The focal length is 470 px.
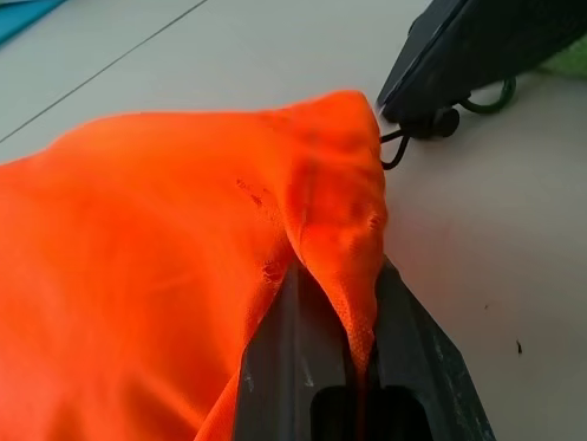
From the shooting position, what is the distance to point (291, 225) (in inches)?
3.38

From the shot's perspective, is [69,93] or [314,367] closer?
[314,367]

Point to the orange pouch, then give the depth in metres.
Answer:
(150, 293), 0.106 metres

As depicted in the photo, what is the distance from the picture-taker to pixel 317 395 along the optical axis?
61 millimetres

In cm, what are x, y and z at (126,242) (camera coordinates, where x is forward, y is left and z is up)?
(11.4, 4.1, -0.6)

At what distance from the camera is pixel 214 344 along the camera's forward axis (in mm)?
98

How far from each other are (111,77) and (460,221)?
7.99 inches

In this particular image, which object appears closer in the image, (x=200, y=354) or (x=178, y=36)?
(x=200, y=354)

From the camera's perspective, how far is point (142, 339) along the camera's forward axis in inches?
3.98

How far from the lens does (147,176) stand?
0.122m

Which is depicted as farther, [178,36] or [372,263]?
[178,36]

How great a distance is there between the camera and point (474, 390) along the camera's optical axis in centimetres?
6.3

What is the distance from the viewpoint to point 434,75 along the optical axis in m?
0.104

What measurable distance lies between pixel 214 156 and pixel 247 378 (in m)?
0.064

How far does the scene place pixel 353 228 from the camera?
8.2 centimetres

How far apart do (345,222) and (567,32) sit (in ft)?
0.198

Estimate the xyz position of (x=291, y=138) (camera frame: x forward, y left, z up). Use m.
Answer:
(0.108, 0.001, 0.019)

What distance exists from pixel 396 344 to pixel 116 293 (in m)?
0.069
